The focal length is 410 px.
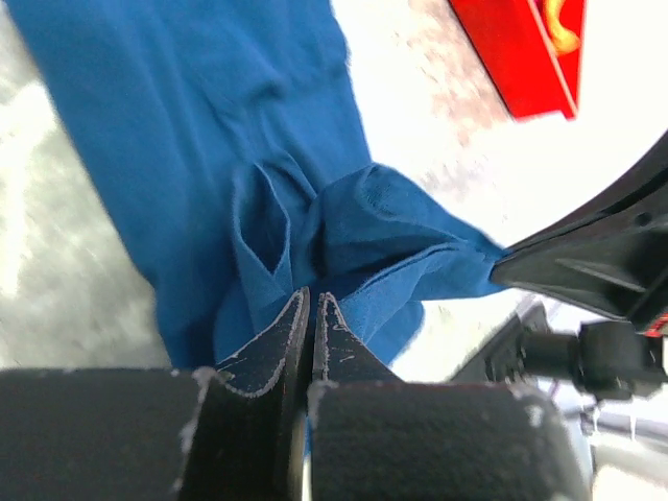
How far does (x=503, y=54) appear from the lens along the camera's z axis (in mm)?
470

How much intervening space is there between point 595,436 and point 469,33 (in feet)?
2.503

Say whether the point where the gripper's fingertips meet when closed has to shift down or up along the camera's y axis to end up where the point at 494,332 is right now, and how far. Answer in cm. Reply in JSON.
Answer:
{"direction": "down", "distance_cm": 7.8}

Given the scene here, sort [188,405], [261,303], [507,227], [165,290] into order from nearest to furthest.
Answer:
[188,405], [261,303], [165,290], [507,227]

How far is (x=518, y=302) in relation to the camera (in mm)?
549

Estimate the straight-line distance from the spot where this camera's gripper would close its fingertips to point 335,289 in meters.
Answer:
0.034

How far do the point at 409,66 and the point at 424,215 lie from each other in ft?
0.761

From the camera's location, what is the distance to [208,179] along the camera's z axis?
0.209m

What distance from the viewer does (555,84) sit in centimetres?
47.5

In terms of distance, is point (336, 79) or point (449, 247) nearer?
point (449, 247)

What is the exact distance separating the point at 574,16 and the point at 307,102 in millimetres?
541

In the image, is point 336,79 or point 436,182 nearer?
point 336,79

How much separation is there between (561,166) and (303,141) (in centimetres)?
64.2

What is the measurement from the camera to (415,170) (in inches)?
14.84

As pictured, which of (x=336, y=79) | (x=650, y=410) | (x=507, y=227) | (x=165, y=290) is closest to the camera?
(x=165, y=290)

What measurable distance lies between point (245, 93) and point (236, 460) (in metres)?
0.217

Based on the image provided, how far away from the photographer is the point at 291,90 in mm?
254

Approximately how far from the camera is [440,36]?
425mm

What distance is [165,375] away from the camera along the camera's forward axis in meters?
0.033

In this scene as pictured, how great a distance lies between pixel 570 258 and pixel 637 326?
0.052m

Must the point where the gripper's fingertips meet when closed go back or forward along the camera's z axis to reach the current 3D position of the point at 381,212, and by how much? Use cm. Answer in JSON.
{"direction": "forward", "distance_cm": 4.7}

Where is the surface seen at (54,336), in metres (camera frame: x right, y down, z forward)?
(-0.116, 0.035, 0.169)

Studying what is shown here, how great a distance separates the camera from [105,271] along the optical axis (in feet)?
0.605

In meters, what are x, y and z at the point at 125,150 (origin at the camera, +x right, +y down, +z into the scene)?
(-0.092, -0.046, 0.181)

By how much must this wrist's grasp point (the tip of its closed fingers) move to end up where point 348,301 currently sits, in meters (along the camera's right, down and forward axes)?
(0.012, 0.001, 0.012)

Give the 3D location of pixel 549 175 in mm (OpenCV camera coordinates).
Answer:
(362, -129, 676)

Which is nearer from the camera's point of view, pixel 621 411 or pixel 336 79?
pixel 336 79
